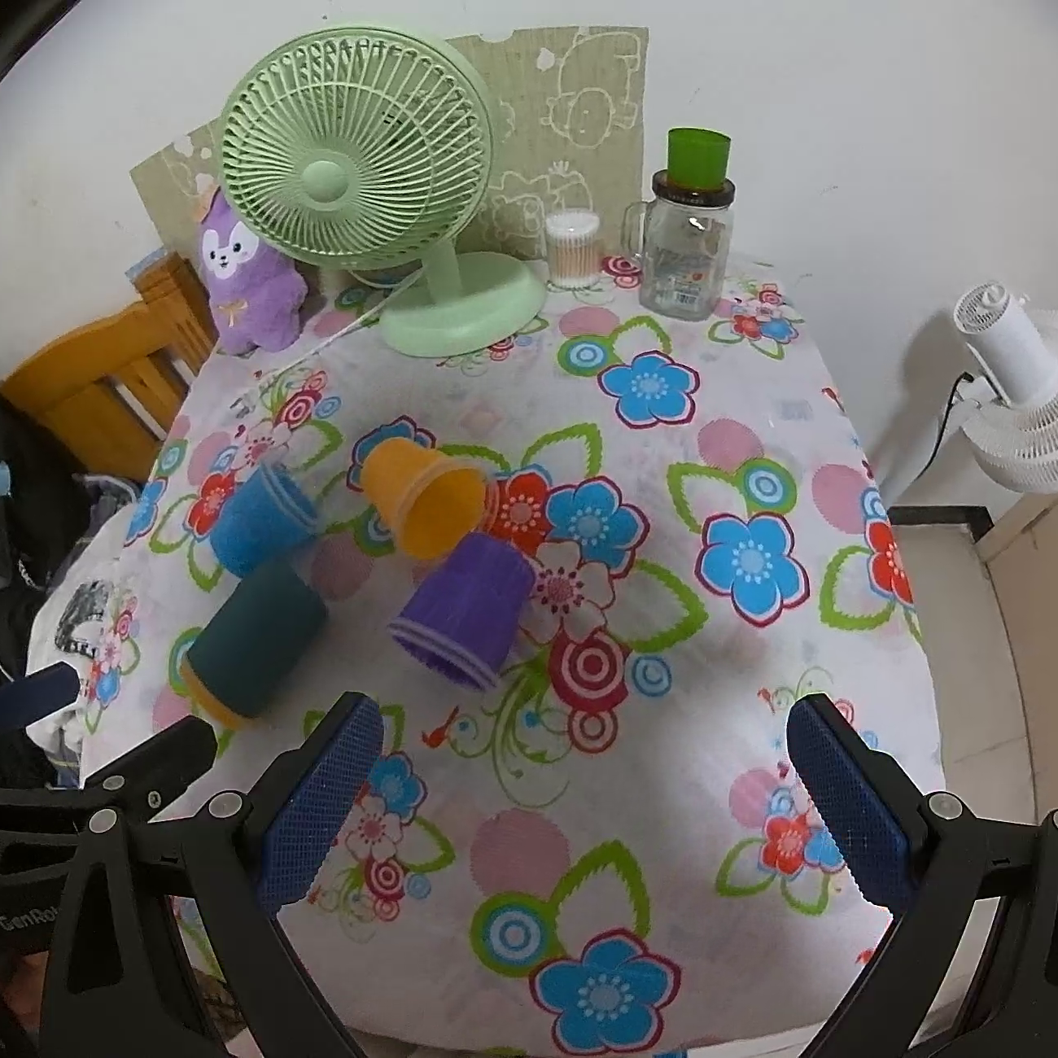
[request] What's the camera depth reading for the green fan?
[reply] about 0.245 m
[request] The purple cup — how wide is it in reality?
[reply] about 0.059 m
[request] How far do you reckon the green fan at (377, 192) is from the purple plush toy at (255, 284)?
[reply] about 0.266 m
